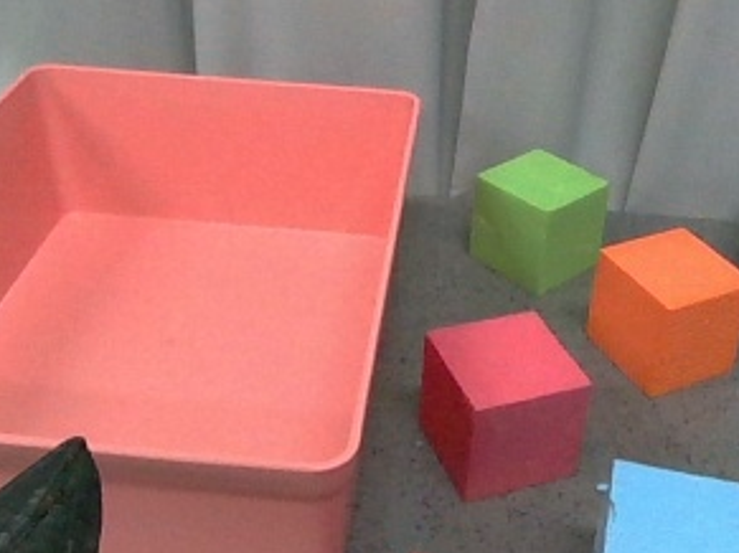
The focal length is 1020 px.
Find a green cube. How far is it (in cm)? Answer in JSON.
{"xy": [539, 204], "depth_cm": 61.7}
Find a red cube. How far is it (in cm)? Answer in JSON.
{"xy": [506, 394], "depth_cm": 45.9}
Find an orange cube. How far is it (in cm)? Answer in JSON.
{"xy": [669, 310], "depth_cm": 52.7}
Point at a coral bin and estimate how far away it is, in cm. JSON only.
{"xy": [138, 265], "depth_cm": 63.8}
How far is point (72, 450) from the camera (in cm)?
9.4
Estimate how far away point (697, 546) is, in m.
0.386
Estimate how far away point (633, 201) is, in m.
0.731
